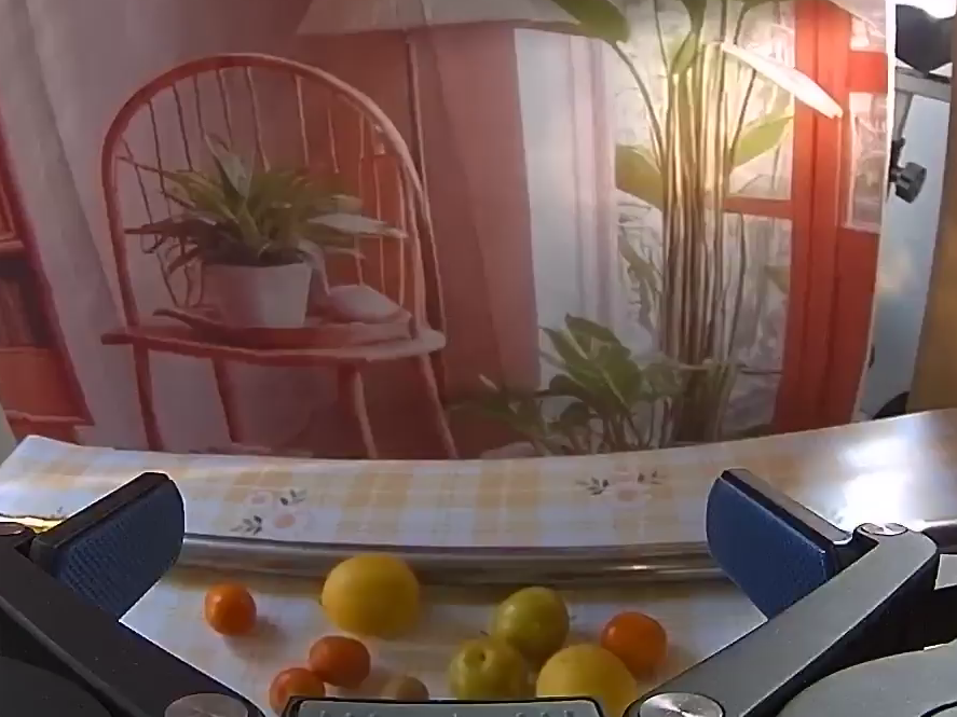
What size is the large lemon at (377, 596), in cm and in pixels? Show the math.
Real size ≈ 6.3 cm
Endpoints: (320, 596), (419, 596)
Size in the image = 419 - 320 = 99 px
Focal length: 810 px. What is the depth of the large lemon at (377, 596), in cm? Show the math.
Depth = focal length × real size / size in the image = 810 × 6.3 / 99 = 51.5 cm
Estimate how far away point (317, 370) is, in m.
0.99
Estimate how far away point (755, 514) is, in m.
0.11
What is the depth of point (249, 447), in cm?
107.3
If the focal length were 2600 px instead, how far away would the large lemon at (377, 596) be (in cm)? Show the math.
Depth = focal length × real size / size in the image = 2600 × 6.3 / 99 = 165.5 cm
